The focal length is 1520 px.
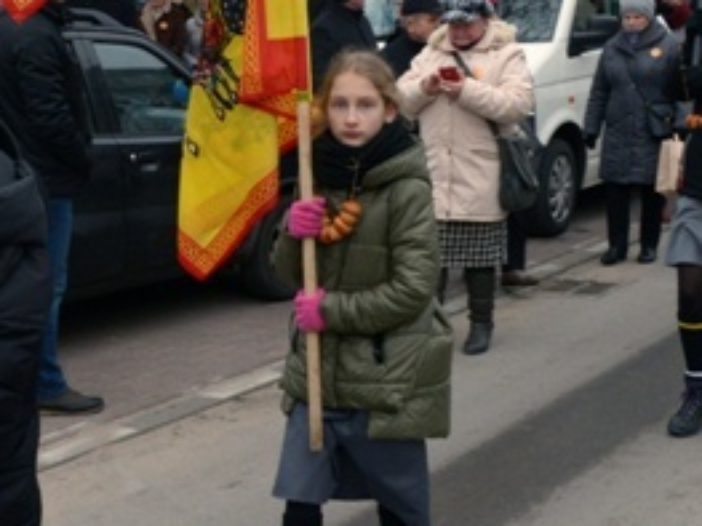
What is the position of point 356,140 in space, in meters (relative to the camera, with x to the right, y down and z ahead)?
(0.01, -0.32, 3.99)

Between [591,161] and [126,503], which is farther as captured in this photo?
[591,161]

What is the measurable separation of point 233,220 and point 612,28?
6907 mm

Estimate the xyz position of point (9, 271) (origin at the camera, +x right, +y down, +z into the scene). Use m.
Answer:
(-0.53, 0.01, 2.37)

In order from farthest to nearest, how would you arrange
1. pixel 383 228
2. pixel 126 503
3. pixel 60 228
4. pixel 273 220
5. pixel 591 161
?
pixel 591 161 → pixel 273 220 → pixel 60 228 → pixel 126 503 → pixel 383 228

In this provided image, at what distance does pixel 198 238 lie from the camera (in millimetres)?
4395

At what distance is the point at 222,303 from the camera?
352 inches

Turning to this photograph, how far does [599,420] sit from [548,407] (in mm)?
296

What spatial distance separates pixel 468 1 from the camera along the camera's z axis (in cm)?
741

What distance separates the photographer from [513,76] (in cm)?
745

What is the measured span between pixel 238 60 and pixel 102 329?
14.2ft

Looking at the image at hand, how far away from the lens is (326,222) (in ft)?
13.1

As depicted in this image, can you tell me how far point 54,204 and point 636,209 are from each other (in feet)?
24.5

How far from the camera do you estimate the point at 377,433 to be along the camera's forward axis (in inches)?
154

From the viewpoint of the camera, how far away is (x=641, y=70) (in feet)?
31.5

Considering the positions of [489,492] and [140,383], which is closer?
[489,492]

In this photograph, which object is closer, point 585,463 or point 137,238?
point 585,463

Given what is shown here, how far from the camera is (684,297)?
6118mm

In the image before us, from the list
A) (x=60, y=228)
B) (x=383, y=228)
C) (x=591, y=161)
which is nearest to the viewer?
(x=383, y=228)

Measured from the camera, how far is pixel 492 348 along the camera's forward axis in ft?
26.0

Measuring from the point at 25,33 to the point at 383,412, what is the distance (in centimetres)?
322

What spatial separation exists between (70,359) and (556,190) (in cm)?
448

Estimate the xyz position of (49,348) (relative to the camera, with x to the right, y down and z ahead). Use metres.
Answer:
(-1.34, 0.38, 6.75)
